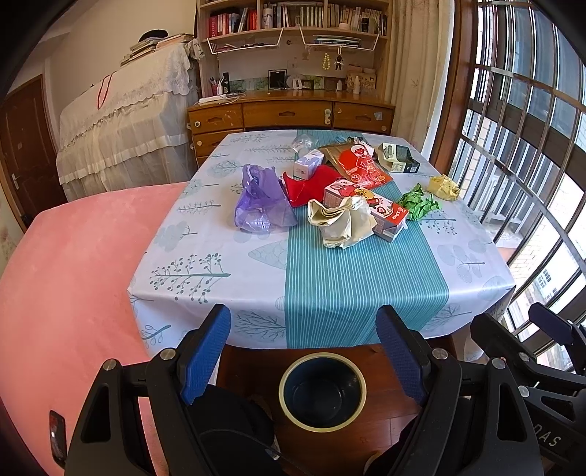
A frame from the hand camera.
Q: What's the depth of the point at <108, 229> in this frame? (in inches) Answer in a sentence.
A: It's 21.3 inches away.
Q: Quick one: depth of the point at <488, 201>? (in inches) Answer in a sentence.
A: I'd estimate 26.4 inches.
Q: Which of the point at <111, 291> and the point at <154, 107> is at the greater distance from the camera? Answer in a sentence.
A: The point at <154, 107> is the more distant one.
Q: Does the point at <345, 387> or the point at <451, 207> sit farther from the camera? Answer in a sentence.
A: That would be the point at <345, 387>.
